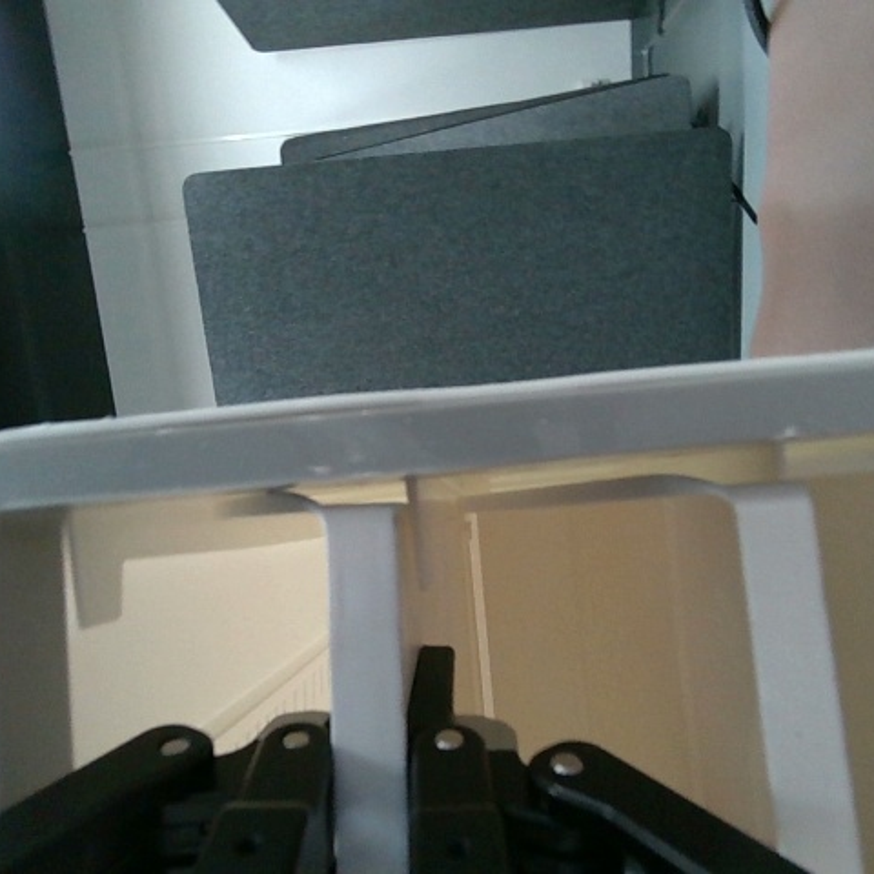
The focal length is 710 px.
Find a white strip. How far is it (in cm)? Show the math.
Location: (365, 603)
Opposite edges: (332, 692), (405, 688)
Size in pixels = sqrt((405 - 332)^2 + (692 - 688)^2) = 73 px
True size ≈ 1.2 cm
Distance = focal length * true size / size in pixels = 710 * 1.2 / 73 = 11.7 cm
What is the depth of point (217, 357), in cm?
256.1
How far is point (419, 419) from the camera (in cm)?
11.2
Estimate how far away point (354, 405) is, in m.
0.113
